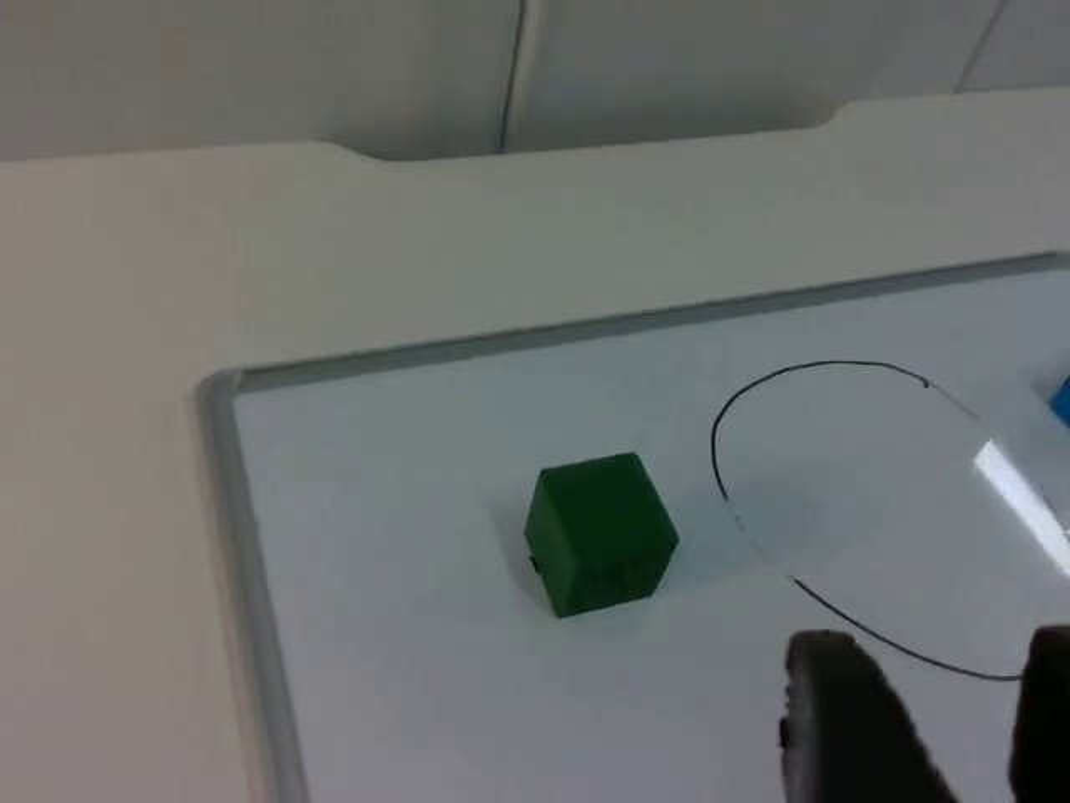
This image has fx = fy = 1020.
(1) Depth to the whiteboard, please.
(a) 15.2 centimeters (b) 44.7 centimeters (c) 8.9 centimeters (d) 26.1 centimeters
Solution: b
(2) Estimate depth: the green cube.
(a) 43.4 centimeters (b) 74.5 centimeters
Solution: a
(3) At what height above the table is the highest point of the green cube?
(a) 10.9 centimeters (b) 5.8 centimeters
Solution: b
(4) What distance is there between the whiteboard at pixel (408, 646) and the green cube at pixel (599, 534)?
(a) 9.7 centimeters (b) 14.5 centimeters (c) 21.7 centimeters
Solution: a
